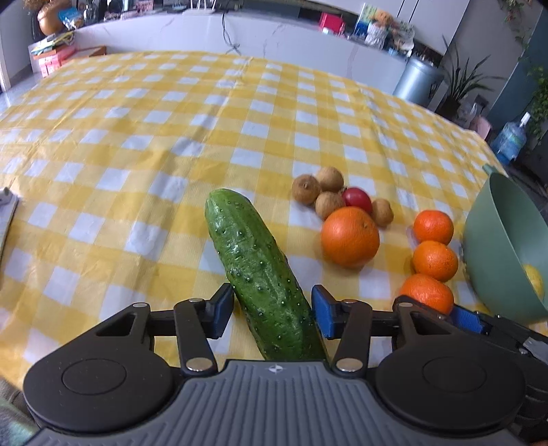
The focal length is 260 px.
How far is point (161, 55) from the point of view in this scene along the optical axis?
0.389 metres

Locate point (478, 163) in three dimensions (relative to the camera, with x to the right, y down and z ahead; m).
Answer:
(0.436, -0.140, 0.403)

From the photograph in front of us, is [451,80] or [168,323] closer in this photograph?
[168,323]

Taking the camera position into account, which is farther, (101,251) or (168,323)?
(101,251)

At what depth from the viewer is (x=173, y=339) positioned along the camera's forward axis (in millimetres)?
145

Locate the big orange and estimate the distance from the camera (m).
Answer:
[350,237], 0.178 m

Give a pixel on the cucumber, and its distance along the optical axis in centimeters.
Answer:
(255,264), 13.8 centimeters

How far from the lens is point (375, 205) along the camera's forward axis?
0.228 m

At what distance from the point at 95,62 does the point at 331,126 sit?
0.524m

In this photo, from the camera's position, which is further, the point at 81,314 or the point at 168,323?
the point at 81,314

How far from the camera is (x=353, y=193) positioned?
8.71 inches

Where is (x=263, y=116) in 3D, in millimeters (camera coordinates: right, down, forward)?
(-14, -143, 303)

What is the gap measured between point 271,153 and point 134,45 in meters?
1.783

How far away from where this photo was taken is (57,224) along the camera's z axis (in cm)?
16.8

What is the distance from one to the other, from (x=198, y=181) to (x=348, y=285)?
0.158 m

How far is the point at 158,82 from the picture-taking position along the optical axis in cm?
32.2

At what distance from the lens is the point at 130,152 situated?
22.8cm

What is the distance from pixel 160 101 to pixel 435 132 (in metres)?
0.494

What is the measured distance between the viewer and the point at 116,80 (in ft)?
1.037
